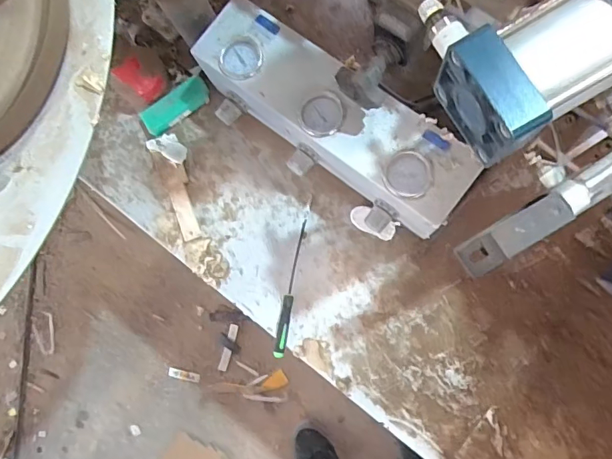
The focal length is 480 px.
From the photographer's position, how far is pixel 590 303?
24.99 inches

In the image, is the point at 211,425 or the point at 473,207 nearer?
the point at 473,207

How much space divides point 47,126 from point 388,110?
1.207 ft

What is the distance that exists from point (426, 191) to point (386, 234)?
0.120 meters

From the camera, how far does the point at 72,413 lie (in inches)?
52.35

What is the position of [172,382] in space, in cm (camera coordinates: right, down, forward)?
(-36.2, 41.6, 129.3)

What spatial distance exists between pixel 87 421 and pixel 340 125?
1207mm

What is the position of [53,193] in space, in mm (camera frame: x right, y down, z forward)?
(-210, -30, 397)

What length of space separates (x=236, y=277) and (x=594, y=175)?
48.2cm

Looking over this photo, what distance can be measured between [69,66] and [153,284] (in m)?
1.002

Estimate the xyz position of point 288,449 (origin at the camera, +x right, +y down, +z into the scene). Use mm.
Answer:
(-46, 581, 1258)

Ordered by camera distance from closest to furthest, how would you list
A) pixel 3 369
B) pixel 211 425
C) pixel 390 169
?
pixel 390 169
pixel 211 425
pixel 3 369

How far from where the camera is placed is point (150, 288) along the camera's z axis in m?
1.332

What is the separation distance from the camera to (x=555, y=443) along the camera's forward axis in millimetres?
619

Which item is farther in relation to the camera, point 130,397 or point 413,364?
point 130,397

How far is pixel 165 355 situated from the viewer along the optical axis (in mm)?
1294

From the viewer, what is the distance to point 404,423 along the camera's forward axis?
2.128ft

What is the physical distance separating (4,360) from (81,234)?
1.428 ft

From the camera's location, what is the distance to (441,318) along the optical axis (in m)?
0.658

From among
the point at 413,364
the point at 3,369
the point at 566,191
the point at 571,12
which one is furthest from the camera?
the point at 3,369

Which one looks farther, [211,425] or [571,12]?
[211,425]

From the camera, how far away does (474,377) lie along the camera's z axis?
25.31 inches

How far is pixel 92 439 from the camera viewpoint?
53.57 inches
